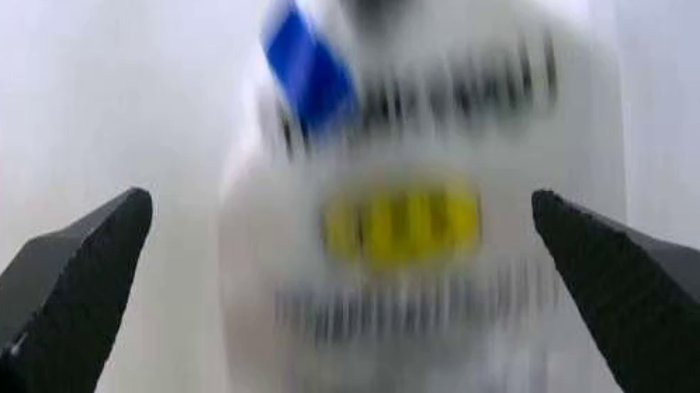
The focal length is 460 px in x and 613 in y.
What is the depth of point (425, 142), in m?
0.409
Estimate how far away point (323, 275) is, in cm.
42.5
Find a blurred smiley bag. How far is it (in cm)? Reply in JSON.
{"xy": [422, 218], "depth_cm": 41.6}
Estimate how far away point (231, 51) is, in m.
0.482
